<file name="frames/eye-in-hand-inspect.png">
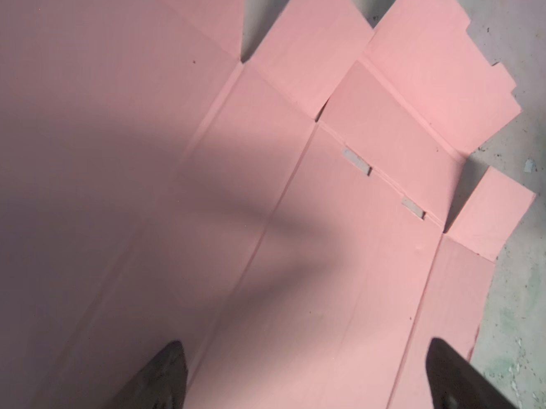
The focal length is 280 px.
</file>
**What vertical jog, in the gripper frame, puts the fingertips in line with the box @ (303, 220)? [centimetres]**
Up by 2.0 cm.

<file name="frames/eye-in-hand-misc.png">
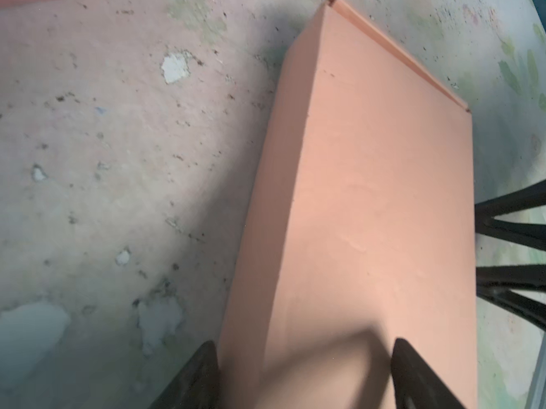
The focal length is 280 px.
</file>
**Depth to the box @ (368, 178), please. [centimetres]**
10.9 cm.

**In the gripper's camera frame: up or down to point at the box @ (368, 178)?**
Up.

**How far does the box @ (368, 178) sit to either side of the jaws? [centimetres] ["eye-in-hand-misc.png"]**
Right by 2.7 cm.

